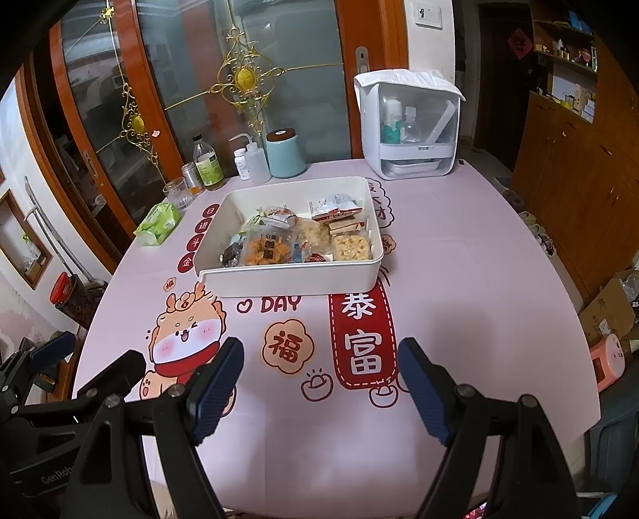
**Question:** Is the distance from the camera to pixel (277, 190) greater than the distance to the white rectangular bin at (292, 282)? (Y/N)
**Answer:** Y

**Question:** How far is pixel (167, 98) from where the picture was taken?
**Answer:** About 511 mm

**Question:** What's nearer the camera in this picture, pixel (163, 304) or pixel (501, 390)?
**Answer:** Pixel (501, 390)

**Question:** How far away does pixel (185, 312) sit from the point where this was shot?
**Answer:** About 408 mm

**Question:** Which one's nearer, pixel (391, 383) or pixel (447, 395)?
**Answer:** Pixel (447, 395)

